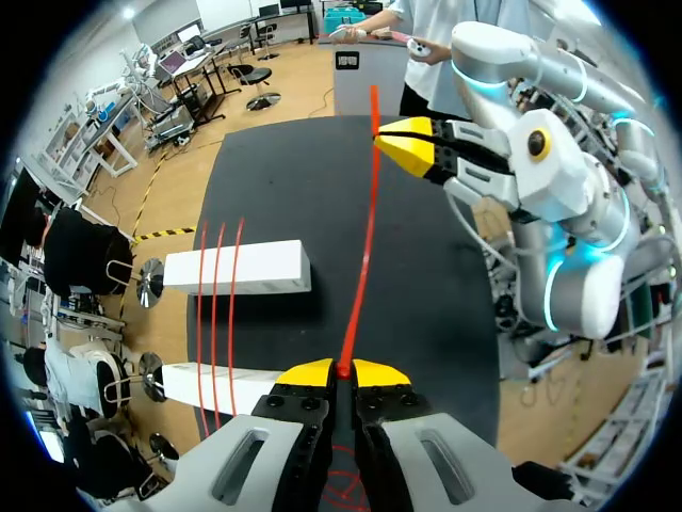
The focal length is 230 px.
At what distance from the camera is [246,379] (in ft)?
0.957

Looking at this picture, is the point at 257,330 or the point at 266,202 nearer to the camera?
the point at 257,330

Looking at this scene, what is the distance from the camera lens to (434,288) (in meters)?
0.438

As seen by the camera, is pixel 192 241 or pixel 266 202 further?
pixel 192 241

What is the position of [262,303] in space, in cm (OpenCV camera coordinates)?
(-16.7, 8.0, 42.7)

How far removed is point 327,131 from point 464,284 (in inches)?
21.43

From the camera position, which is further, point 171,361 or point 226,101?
point 226,101

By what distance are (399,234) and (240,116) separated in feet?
7.361

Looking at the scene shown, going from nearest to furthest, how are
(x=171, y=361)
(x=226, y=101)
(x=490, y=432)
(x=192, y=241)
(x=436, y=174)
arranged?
(x=436, y=174)
(x=490, y=432)
(x=171, y=361)
(x=192, y=241)
(x=226, y=101)

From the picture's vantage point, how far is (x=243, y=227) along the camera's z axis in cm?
47.8

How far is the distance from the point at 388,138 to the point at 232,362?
460 mm

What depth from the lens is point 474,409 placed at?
1.164 ft

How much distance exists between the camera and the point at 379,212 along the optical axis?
0.491m

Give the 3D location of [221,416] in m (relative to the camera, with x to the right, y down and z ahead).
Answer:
(-0.266, 0.326, 0.345)

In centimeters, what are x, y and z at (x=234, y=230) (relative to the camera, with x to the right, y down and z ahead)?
(-25.7, -7.6, 47.6)

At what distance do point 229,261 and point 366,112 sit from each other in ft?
5.358

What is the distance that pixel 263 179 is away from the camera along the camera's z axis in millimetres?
521

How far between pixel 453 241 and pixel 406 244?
0.116m

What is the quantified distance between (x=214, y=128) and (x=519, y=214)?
2.533 meters

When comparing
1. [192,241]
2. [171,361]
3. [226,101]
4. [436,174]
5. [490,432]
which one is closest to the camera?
[436,174]

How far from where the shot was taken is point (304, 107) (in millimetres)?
1758

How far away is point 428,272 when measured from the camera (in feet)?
1.473

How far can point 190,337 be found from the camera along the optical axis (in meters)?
0.397
